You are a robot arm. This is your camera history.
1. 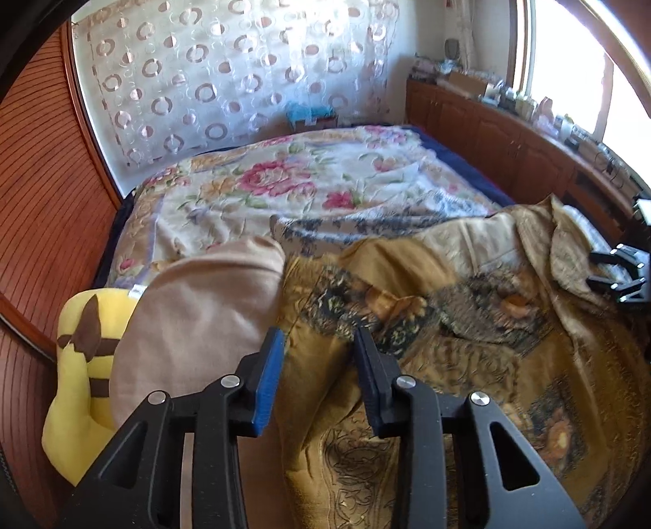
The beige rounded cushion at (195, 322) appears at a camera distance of 13.5 cm.
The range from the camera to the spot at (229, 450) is 4.7 cm.
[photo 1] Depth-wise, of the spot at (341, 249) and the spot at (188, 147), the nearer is the spot at (341, 249).
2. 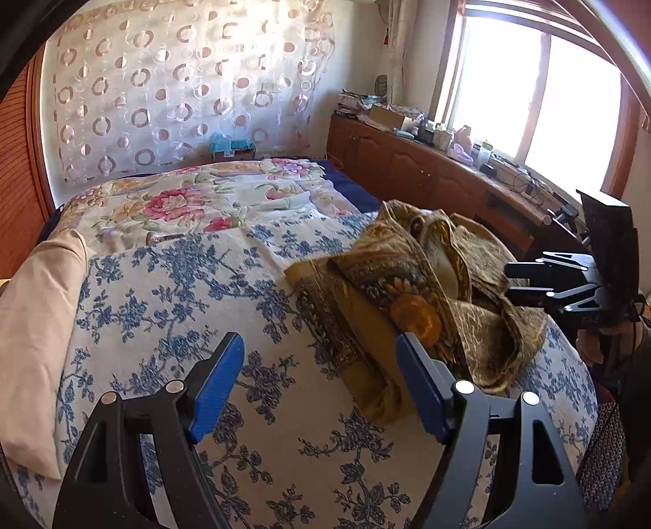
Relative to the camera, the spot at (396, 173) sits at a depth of 150.9 cm.
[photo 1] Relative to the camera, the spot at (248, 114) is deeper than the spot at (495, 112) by 46.2 cm.
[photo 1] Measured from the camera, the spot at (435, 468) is 4.0 cm away.
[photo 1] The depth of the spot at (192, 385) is 11.3 cm.
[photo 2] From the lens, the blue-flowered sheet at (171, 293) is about 20.3 cm away.
